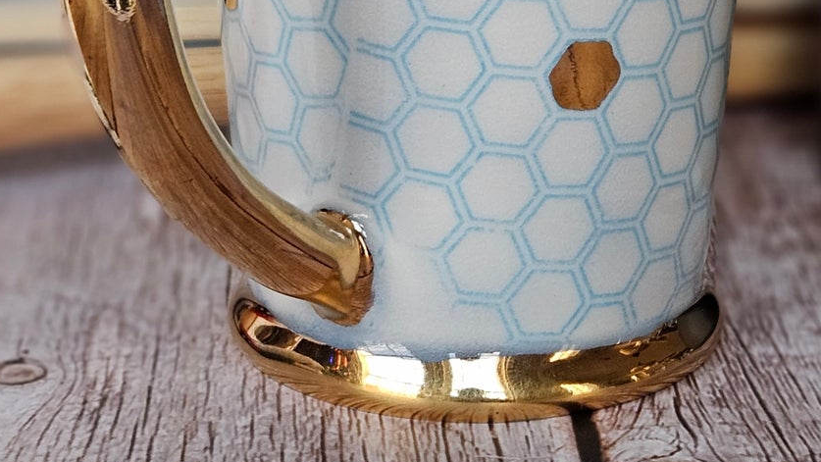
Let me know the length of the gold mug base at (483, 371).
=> It's 2.6 inches long.
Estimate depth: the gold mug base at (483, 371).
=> Around 14.6 inches.
